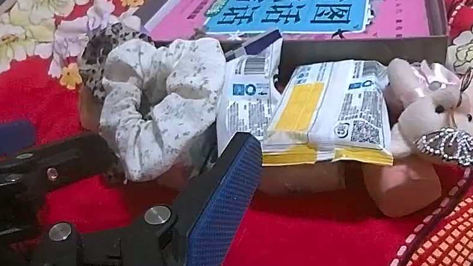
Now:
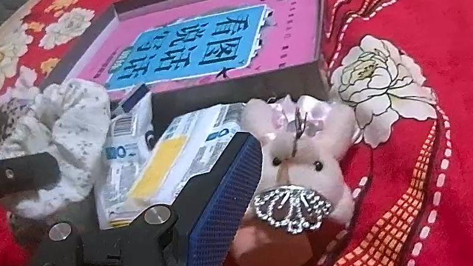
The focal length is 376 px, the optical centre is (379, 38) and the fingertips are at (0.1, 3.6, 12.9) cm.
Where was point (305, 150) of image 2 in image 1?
[465, 102]
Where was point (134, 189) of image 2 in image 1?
[276, 125]
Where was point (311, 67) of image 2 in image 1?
[432, 41]
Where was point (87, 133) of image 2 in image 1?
[205, 71]
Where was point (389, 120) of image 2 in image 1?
out of view
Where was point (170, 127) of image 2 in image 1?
[297, 74]
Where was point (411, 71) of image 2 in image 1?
out of view
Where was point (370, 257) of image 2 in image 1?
out of view
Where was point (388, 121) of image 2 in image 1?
out of view
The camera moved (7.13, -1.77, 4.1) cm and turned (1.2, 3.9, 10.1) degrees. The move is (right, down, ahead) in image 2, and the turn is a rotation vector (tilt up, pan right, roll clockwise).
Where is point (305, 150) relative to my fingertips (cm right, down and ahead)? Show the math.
In image 1: (465, 102)
Lens distortion: small
With the camera's turn undone = (465, 102) rotated by (-1.2, -3.9, -10.1) degrees = (449, 95)
Shift in x = 449 - 305 = 144 px
Pixels from centre = 449 - 379 = 70 px
Depth = (focal length × move right - pixels from centre × move ahead) / shift = (376 × 7.13 - 70 × 4.1) / 144 = (2680.88 - 287) / 144 = 2393.88 / 144 = 16.6 cm
Right of the camera ≈ -3.4 cm
Down from the camera ≈ 5.2 cm
From the fingertips = (right, down, depth) - fingertips = (-3.4, 5.2, 16.6) - (0.1, 3.6, 12.9) = (-3.5, 1.6, 3.7) cm
Between the fingers? no
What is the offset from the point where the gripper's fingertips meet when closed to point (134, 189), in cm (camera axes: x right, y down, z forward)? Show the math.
In image 1: (276, 125)
Lens distortion: too large to triangulate
Depth by eye ≈ 16.2 cm
Right of the camera ≈ -13.4 cm
Down from the camera ≈ 8.3 cm
From the fingertips = (right, down, depth) - fingertips = (-13.4, 8.3, 16.2) - (0.1, 3.6, 12.9) = (-13.5, 4.7, 3.3) cm
Between the fingers? no
